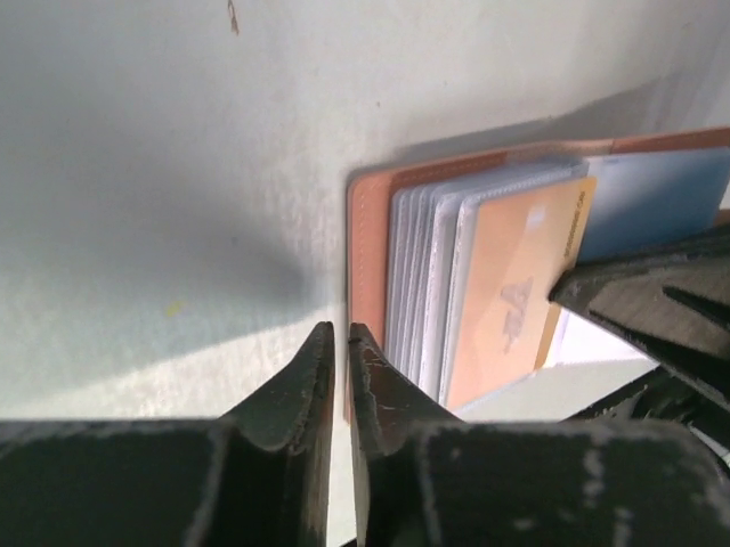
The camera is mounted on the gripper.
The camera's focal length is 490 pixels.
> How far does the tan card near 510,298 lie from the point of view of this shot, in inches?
6.9 inches.
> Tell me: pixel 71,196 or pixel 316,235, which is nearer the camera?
Pixel 71,196.
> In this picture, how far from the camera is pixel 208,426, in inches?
1.3 inches.
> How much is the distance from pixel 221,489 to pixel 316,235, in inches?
4.5 inches.
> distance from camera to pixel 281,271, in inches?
5.6 inches.
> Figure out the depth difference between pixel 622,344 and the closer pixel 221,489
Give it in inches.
7.5 inches.
